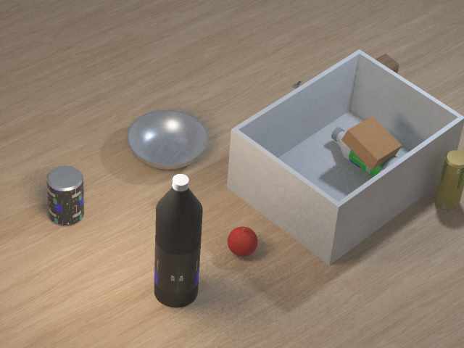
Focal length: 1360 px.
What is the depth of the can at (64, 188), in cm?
288.1
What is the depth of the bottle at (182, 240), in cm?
256.9
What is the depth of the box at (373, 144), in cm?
293.2
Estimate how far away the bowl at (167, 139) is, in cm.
293.8
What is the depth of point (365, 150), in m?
2.88
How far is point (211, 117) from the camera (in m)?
3.09
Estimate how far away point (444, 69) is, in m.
3.26
